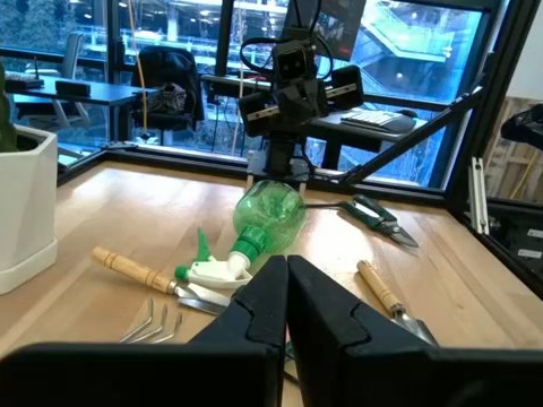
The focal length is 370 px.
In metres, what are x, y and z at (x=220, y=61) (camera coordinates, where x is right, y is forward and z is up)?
(-0.205, 1.441, 0.561)

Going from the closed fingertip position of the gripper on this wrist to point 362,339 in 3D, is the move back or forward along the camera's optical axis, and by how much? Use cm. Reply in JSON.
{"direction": "back", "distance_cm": 5.0}

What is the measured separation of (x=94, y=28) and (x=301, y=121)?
130.03 inches

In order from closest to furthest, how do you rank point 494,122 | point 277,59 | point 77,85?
point 277,59 < point 494,122 < point 77,85

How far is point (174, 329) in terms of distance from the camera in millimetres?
327

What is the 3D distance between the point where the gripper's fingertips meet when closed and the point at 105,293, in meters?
0.311

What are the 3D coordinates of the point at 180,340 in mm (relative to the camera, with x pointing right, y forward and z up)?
(-80, 315, -120)

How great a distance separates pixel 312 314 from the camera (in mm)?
75

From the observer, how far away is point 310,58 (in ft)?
1.823

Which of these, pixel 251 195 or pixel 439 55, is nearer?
pixel 251 195

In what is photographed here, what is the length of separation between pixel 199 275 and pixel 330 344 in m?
0.342

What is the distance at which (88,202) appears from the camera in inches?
21.64

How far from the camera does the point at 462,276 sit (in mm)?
506

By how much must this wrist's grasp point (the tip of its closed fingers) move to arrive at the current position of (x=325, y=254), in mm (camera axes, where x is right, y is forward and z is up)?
(69, 396, -50)

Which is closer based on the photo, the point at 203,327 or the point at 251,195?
the point at 203,327

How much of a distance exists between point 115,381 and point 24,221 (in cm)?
36.6

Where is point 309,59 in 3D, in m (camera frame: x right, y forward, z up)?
(0.056, 0.555, 0.217)

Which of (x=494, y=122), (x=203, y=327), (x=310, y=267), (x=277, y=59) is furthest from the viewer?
(x=494, y=122)

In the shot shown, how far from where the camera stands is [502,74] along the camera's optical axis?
66.1cm

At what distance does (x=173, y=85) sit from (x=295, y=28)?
2689 millimetres

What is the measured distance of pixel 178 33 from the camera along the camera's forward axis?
3111 mm

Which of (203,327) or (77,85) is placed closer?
(203,327)

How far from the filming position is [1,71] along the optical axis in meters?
0.314

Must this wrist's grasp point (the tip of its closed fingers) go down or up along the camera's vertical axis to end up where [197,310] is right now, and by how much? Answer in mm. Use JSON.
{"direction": "down", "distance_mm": 86}

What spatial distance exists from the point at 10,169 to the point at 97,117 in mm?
2720

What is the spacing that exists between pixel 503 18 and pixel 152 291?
0.719m

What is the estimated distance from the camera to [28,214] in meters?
0.331
